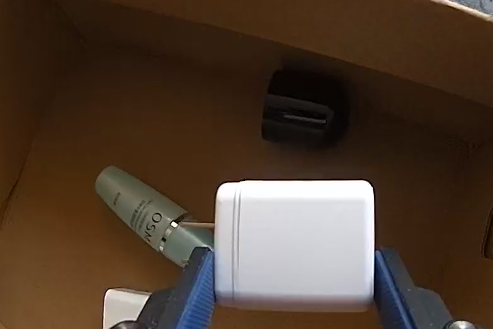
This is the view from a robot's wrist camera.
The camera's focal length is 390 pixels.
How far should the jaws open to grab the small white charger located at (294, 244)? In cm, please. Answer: 4.9 cm
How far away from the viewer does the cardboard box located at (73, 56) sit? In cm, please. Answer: 23.8 cm
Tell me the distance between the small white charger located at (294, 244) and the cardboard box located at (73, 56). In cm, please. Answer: 22.3 cm
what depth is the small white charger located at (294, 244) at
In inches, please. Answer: 4.5 in
